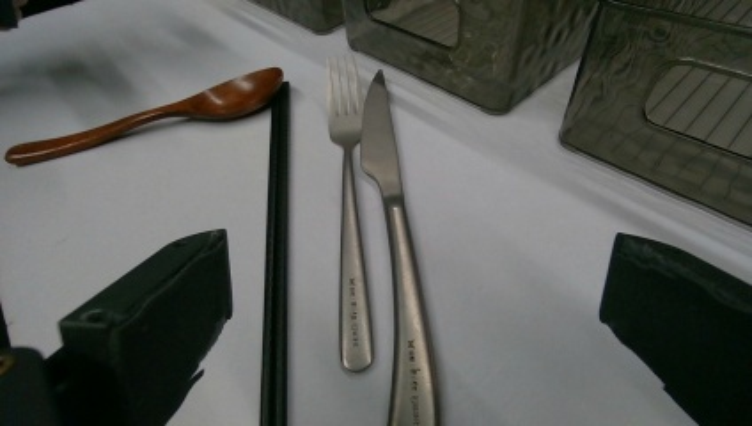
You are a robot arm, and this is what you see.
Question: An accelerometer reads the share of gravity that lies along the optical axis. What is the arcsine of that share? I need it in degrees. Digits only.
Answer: 50

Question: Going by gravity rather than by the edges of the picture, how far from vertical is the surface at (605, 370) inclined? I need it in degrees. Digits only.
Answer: 90

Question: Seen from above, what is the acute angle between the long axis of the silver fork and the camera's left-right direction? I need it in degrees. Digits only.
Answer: 84

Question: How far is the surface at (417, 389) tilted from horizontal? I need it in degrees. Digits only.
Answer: 3

